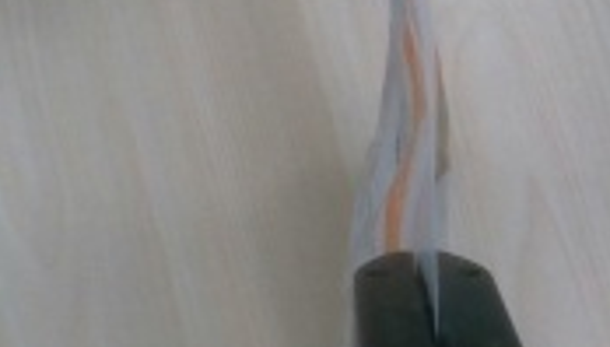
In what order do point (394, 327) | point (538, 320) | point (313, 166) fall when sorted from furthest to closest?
point (313, 166) → point (538, 320) → point (394, 327)

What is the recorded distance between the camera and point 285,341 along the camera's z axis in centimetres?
29.9

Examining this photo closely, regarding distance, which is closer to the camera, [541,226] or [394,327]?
[394,327]

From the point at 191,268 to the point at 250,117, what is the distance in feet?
0.216

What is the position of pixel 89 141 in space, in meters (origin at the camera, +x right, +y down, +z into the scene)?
(-0.089, -0.012, 0.324)

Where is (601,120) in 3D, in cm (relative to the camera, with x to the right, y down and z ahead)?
(11.6, -2.0, 29.6)

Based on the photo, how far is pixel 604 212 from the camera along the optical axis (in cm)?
29.0

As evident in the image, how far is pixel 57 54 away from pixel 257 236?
11.5 centimetres

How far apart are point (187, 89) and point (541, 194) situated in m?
0.149

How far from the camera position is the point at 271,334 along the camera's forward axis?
11.83 inches

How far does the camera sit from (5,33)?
33.6 cm

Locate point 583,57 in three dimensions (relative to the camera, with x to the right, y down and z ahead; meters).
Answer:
(0.110, -0.045, 0.301)

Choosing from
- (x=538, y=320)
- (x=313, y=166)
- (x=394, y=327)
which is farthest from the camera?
(x=313, y=166)

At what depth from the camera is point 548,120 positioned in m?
0.299

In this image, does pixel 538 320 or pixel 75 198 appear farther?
pixel 75 198

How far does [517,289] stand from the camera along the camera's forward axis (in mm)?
290

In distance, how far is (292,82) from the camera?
1.038ft

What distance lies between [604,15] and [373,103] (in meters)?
0.097

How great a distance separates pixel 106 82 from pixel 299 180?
91 mm

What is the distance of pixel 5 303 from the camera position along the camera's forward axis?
317 millimetres

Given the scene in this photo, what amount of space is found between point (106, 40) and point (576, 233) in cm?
20.7

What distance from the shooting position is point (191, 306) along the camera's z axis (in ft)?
1.007

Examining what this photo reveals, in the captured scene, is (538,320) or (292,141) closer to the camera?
(538,320)
